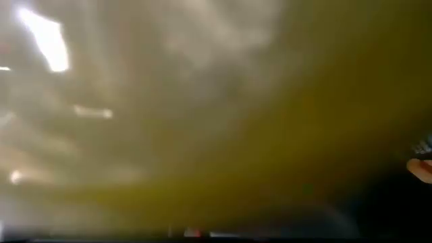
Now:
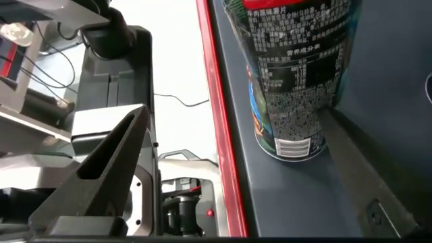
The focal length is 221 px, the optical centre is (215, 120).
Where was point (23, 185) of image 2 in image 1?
out of view
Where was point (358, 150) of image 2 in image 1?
on the gripper
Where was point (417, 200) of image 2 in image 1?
on the gripper
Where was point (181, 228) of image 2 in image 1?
out of view
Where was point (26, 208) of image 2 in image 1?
out of view
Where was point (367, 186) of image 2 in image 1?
on the gripper
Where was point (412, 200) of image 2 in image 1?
on the gripper
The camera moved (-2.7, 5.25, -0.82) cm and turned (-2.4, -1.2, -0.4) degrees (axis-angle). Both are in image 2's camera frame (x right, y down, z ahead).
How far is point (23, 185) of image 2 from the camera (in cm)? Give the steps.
Match in image 1: out of view, so can't triangulate
Estimated depth ≈ 32.4 cm
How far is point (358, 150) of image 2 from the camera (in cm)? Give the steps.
Match in image 1: it moves with the camera, so can't triangulate
Estimated depth ≈ 8.8 cm
